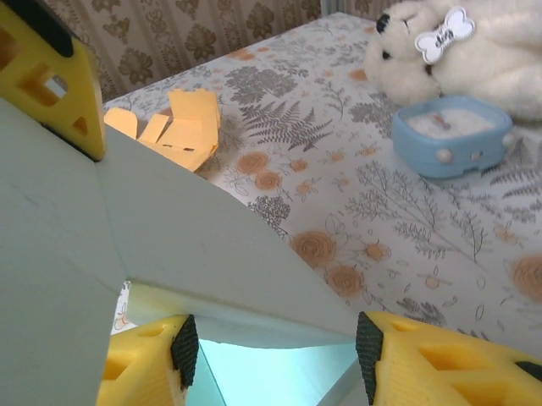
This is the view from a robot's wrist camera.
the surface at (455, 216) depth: 28.6 centimeters
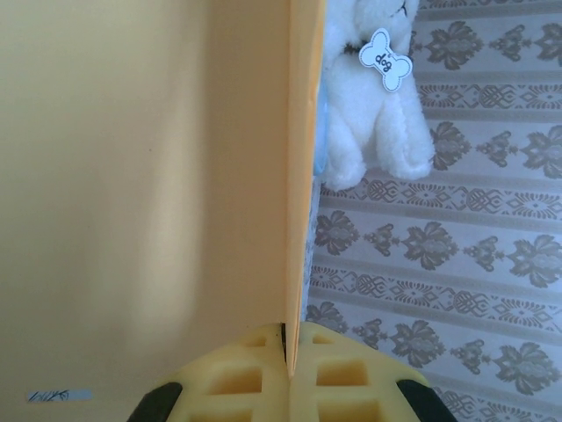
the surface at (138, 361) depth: 10.6 centimeters
